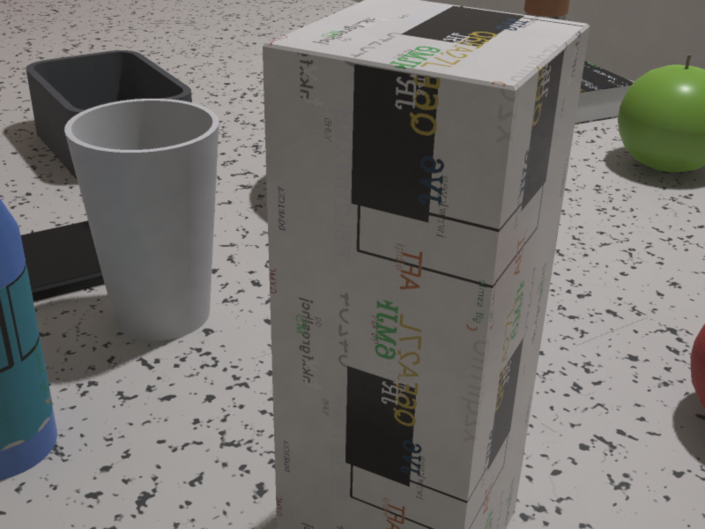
spatial distance the cup @ 150,209 to the surface at 424,458: 0.199 metres
closest between the surface at 424,458 and the cup @ 150,209: the surface at 424,458
the surface at 33,451 camera distance: 0.367 metres
estimated depth of the surface at 346,228: 0.245 metres
estimated depth of the surface at 687,93: 0.609 metres
depth of the surface at 400,260: 0.241 metres
lens-to-surface at 196,421 distance: 0.397 metres
Distance (the surface at 33,451, the surface at 400,260): 0.209 metres
